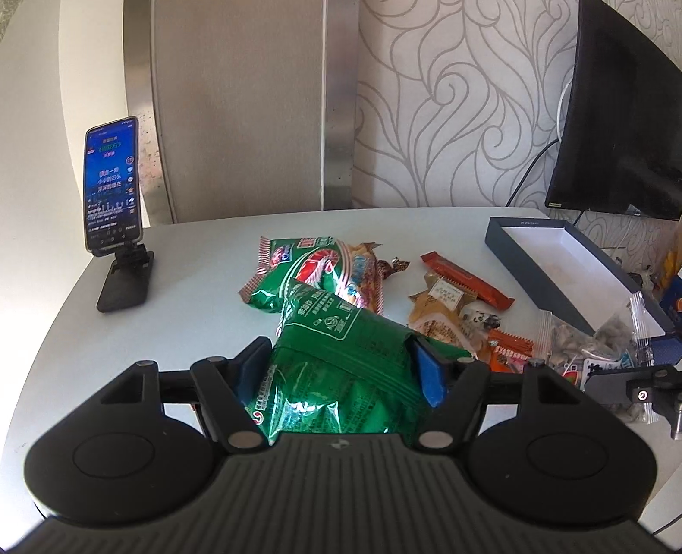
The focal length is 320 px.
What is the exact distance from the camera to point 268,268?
0.952 feet

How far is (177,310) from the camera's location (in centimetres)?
30.7

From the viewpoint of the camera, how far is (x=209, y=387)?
0.260ft

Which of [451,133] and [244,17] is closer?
[244,17]

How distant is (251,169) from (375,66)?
286 millimetres

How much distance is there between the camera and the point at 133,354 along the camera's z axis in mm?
254

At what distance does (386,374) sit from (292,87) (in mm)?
477

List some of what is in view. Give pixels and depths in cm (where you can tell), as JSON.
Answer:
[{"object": "white table", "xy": [191, 278], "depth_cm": 35.2}, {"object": "green snack bag", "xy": [338, 343], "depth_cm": 12.4}, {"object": "black monitor", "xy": [623, 127]}, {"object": "stand", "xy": [126, 282], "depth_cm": 32.7}]

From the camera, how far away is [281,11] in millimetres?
362

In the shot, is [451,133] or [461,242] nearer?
[461,242]

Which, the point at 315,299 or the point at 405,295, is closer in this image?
the point at 315,299

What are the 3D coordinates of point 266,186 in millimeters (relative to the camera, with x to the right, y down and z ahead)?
(-130, -158, 538)

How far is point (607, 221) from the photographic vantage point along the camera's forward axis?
2.525 ft

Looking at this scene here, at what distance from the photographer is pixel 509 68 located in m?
0.490

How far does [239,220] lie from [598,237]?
3.469 ft

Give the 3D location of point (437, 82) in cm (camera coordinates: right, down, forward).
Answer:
(18.0, -36.3, 50.4)

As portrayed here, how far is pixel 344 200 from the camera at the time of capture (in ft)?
1.843

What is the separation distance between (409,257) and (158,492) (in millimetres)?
384
